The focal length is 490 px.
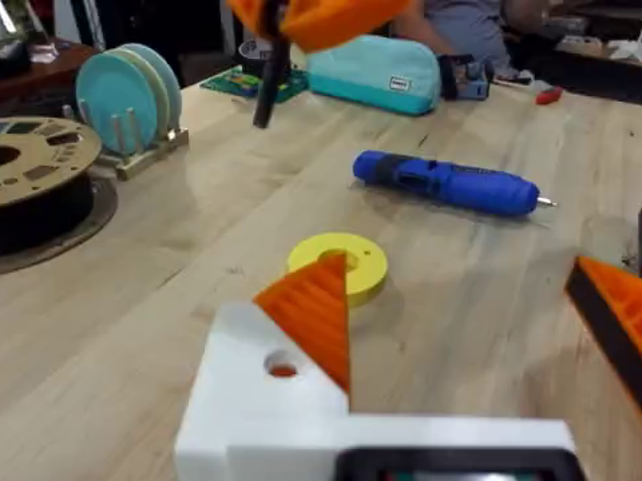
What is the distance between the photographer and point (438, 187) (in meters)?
0.53

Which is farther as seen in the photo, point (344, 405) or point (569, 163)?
point (569, 163)

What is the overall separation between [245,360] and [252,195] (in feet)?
1.42

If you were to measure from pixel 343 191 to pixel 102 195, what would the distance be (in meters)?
0.27

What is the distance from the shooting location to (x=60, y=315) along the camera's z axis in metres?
0.40

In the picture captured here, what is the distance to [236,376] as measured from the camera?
0.13m

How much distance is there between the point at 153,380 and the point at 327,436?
0.28 meters

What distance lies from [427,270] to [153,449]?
267mm

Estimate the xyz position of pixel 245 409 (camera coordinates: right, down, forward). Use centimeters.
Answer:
(-1.8, 4.1, 11.8)

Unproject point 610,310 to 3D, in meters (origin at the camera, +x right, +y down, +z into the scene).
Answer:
(0.101, 0.024, 0.164)

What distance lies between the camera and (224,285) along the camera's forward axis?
43.1 centimetres

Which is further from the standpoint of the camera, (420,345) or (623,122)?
(623,122)

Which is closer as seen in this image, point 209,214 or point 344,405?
point 344,405

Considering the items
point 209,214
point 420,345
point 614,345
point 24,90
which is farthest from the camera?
point 24,90

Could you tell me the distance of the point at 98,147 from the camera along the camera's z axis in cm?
49.9

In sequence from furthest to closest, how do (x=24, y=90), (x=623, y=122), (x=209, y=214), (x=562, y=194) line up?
(x=24, y=90), (x=623, y=122), (x=562, y=194), (x=209, y=214)

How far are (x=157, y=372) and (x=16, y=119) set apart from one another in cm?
36.9

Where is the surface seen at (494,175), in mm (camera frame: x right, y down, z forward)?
(184, -69, 509)

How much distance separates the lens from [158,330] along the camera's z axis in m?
0.39

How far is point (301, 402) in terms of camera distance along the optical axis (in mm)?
120

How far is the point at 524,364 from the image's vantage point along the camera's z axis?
35.8 centimetres

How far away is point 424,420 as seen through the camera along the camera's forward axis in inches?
4.05

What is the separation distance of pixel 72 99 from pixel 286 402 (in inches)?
50.75
